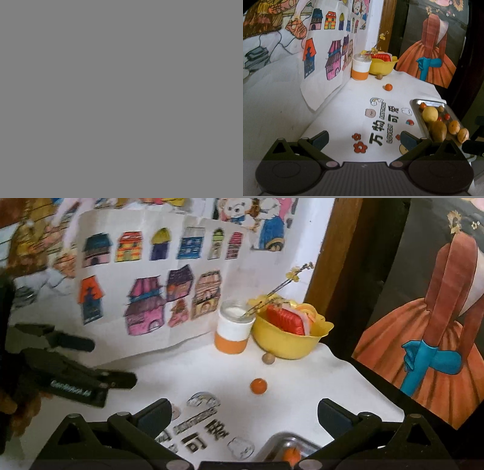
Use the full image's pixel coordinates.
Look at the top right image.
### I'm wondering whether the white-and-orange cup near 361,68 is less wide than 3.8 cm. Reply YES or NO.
NO

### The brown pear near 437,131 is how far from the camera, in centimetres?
25.1

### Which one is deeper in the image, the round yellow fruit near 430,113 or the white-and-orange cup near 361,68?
white-and-orange cup

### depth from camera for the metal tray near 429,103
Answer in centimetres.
41.5

